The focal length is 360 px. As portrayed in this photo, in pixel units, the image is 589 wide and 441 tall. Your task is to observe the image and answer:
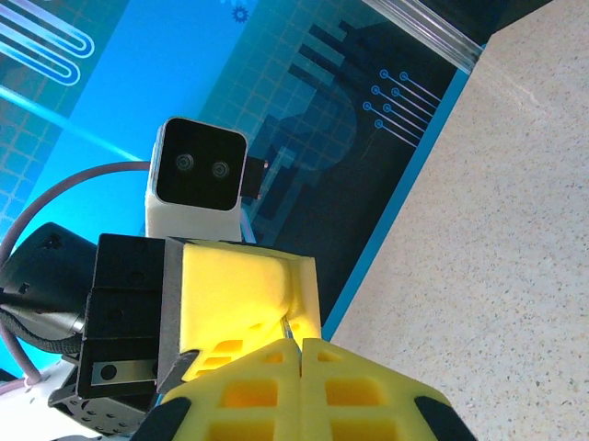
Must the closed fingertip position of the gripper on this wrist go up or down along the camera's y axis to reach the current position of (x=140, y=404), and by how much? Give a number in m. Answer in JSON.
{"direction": "down", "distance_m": 0.087}

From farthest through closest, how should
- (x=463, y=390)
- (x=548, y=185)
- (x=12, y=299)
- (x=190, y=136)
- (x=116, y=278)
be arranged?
(x=548, y=185) > (x=463, y=390) > (x=12, y=299) > (x=190, y=136) > (x=116, y=278)

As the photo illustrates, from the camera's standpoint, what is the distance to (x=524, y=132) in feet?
1.515

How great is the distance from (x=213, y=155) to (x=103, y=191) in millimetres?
553

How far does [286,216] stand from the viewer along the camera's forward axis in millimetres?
723

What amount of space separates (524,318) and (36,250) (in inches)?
15.55

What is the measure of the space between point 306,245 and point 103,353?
0.598 m

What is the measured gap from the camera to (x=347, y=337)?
62.0cm

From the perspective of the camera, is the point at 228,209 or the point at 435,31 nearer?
the point at 228,209

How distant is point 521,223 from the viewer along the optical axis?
0.396 meters

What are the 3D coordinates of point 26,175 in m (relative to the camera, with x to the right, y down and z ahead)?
(-0.469, -0.084, 0.620)

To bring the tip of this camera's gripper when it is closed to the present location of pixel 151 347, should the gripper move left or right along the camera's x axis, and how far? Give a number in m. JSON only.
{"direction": "left", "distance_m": 0.065}

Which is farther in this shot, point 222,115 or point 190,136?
point 222,115

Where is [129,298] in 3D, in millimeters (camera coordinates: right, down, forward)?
(-71, 32, 153)

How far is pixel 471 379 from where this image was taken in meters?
0.358

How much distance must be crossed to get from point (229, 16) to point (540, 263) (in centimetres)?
63.8

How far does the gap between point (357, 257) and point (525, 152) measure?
1.277 feet

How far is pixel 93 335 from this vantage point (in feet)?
0.472

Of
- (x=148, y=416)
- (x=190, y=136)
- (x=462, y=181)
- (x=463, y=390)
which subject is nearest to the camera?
(x=148, y=416)

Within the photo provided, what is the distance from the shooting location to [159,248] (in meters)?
0.163

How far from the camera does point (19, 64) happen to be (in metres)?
0.599

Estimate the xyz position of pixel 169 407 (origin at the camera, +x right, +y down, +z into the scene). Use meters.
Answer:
(-0.022, 0.031, 0.061)

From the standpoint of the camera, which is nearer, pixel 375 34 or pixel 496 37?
pixel 496 37

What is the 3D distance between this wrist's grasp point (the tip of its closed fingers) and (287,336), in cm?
1.7

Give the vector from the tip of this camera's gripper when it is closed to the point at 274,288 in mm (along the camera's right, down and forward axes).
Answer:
(-7, -16, 10)

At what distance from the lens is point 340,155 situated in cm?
73.1

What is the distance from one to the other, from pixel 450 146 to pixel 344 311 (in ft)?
1.180
